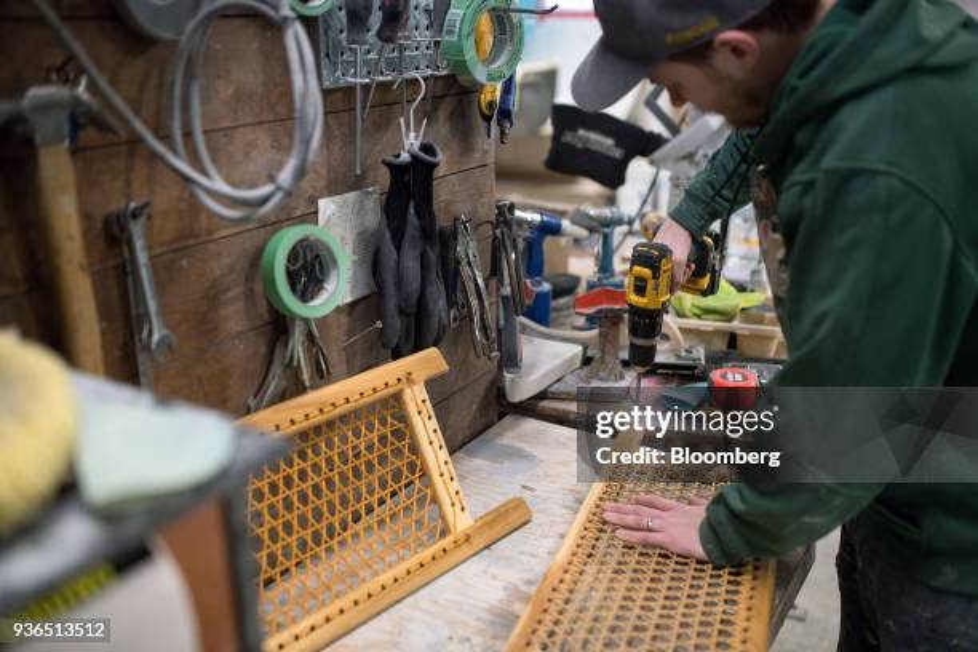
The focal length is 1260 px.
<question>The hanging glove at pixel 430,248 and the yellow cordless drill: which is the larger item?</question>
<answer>hanging glove</answer>
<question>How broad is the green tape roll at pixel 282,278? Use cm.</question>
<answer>10</answer>
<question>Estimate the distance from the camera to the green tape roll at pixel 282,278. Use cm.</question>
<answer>137</answer>
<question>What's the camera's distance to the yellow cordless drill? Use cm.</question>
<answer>168</answer>
